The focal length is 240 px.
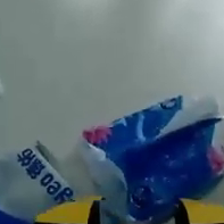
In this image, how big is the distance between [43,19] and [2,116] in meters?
0.197

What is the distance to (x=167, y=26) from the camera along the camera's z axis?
1.313 feet

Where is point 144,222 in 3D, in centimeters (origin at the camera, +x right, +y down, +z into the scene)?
(2.4, 9.3, 18.6)

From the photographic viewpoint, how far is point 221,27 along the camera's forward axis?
1.453 ft

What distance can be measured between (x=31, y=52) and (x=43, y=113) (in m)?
0.106

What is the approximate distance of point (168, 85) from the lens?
0.301 metres

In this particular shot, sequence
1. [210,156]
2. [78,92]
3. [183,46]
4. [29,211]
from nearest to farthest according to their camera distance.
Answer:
[29,211]
[210,156]
[78,92]
[183,46]

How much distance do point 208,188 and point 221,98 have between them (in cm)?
13.7

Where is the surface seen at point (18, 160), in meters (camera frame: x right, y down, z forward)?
(-0.087, 0.046, 0.210)

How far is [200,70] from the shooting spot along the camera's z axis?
0.332 metres

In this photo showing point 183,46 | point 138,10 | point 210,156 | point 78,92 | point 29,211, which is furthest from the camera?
point 138,10

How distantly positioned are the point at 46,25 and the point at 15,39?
58 millimetres

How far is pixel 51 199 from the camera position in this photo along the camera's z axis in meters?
0.190

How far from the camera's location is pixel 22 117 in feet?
0.796

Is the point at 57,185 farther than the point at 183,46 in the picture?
No

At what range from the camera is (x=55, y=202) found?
0.188 metres

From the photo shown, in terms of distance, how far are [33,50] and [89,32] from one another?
0.094 m

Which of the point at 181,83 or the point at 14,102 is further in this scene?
the point at 181,83

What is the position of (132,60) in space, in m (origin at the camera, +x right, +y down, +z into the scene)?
(0.027, -0.070, 0.324)

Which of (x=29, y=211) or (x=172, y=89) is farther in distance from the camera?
(x=172, y=89)

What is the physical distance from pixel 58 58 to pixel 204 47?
24.0 centimetres

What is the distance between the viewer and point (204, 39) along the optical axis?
39.4 centimetres

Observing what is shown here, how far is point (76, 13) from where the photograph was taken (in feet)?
1.278
